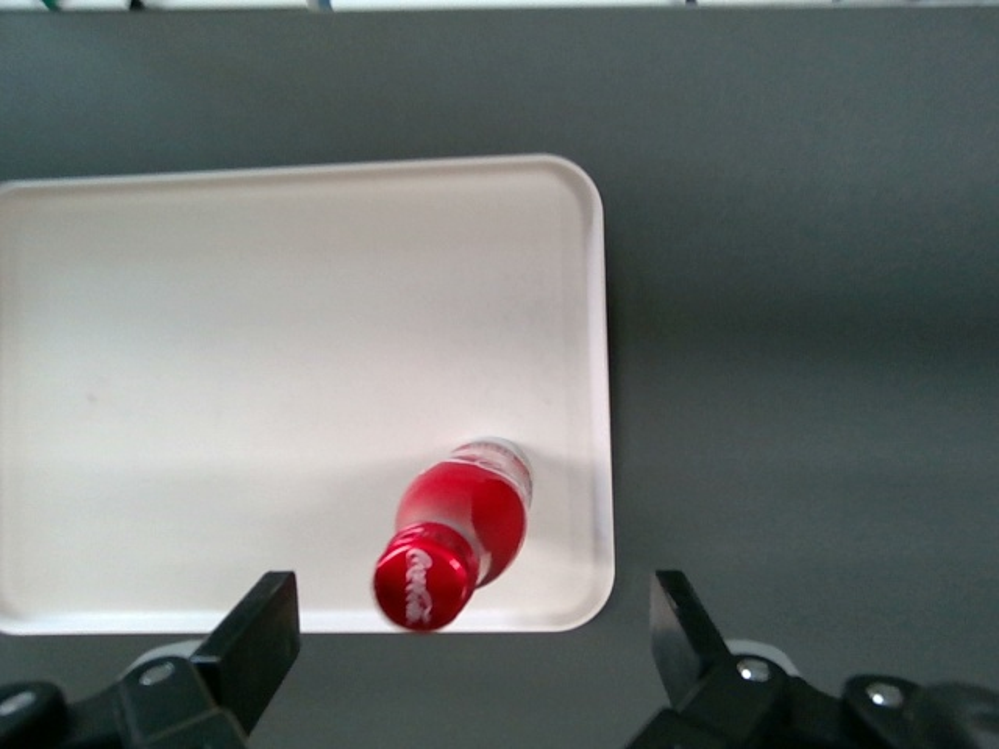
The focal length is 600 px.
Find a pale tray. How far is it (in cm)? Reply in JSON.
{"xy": [234, 342], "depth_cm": 35.8}
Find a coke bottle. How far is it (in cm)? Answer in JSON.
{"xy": [458, 534], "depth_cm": 19.8}
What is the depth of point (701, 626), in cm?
11.0
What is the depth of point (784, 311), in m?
0.347
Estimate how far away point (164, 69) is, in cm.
36.6
